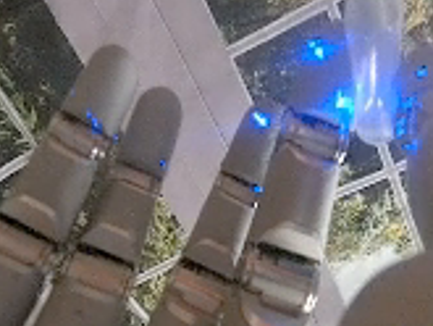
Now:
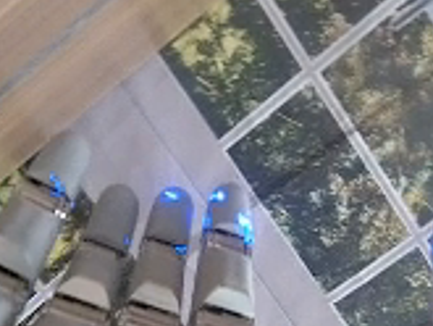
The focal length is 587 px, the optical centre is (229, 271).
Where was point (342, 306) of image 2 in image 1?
[241, 62]
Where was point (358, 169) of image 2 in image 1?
out of view
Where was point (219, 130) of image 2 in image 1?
out of view
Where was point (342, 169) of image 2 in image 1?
out of view
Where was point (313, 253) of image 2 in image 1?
out of view
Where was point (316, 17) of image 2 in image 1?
out of view
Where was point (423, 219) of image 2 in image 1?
out of view
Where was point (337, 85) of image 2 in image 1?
out of view
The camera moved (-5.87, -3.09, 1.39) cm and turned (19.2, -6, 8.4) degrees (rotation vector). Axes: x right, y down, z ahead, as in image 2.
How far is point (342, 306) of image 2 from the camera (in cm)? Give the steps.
Same point in image 1: (241, 62)
Lens distortion: small, but non-square pixels can throw off triangulation
Depth ≈ 65.3 cm
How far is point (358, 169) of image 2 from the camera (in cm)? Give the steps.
Same point in image 1: out of view, so can't triangulate
Depth ≈ 60.8 cm
